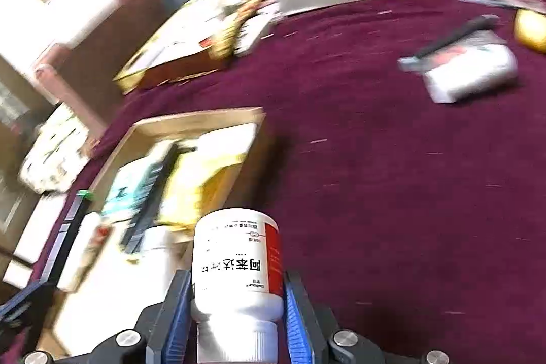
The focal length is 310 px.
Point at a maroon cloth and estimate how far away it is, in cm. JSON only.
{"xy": [432, 222], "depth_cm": 17.5}
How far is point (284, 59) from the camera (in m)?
0.363
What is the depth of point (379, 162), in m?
0.220
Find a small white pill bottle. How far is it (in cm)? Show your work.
Position in the image: (237, 274)
Opposite edges: (193, 287), (282, 287)
Span in the image = 282 - 193 = 89 px
Actual span ~ 3.1 cm
Distance = focal length * actual span / span in the image = 310 * 3.1 / 89 = 10.8 cm
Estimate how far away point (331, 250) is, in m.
0.205
